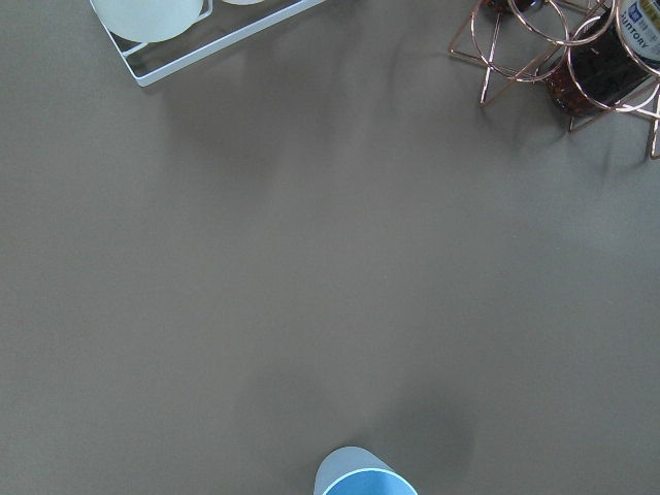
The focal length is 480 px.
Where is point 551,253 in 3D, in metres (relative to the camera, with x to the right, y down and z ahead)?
(0.202, 0.003, 0.438)

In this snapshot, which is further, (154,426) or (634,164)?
(634,164)

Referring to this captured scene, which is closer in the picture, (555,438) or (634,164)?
(555,438)

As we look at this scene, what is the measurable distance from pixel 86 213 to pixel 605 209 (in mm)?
462

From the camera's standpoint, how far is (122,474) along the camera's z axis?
37.5cm

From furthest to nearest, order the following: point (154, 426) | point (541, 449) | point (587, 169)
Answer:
point (587, 169) → point (541, 449) → point (154, 426)

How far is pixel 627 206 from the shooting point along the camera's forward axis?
45.3cm

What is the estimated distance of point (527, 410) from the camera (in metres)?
0.42

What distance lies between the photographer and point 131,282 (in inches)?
15.40

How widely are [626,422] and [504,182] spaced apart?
9.56 inches

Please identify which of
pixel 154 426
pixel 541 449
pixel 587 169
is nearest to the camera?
pixel 154 426

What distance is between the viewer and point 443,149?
1.432 feet

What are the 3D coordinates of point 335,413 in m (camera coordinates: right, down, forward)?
(0.004, 0.136, 0.400)

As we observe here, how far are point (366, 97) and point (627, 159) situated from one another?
0.848 feet

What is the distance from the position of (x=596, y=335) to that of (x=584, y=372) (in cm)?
3.6

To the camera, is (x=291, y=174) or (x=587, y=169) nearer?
(x=291, y=174)

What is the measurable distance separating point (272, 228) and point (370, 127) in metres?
0.13

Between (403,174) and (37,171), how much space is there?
307 millimetres

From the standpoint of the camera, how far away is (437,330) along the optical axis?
0.42 meters

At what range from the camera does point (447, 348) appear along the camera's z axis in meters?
0.42

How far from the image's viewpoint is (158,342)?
0.39m

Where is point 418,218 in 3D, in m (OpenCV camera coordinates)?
(0.078, -0.029, 0.427)

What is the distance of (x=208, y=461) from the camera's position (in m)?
0.38
